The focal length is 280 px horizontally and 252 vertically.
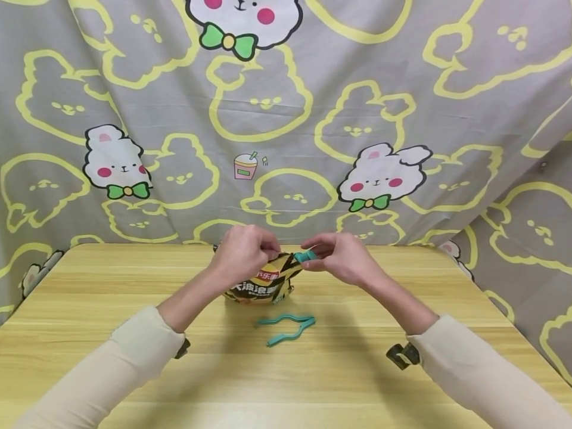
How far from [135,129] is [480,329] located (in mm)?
801

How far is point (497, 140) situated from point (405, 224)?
269 millimetres

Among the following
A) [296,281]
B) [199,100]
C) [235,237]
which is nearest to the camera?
[235,237]

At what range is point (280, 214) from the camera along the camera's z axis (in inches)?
28.20

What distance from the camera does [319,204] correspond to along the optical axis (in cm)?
70.6

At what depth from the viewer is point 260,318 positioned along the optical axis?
21.56 inches

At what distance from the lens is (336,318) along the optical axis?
56.5 centimetres

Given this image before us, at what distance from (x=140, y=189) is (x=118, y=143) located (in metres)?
0.123

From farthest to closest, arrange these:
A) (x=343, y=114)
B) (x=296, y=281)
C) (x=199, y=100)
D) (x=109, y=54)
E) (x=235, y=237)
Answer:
(x=296, y=281) → (x=343, y=114) → (x=199, y=100) → (x=109, y=54) → (x=235, y=237)

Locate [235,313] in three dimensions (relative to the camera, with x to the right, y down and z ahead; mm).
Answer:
(-102, 223, 553)

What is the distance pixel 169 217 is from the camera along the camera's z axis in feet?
2.185

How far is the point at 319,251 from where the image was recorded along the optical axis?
496mm

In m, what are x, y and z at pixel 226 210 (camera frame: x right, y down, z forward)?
(-0.153, -0.010, 0.700)

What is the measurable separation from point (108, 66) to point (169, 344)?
0.491m

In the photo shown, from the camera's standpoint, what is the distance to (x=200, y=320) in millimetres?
536

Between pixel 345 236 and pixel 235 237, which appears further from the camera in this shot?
pixel 345 236

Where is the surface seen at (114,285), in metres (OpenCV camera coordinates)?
(-0.382, 0.176, 0.574)

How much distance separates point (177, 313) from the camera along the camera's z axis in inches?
12.11

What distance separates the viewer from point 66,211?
623 millimetres

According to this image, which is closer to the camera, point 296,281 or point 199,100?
point 199,100

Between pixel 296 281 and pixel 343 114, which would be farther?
pixel 296 281

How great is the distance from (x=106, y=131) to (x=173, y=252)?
347 mm

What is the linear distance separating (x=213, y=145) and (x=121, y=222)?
0.331 metres
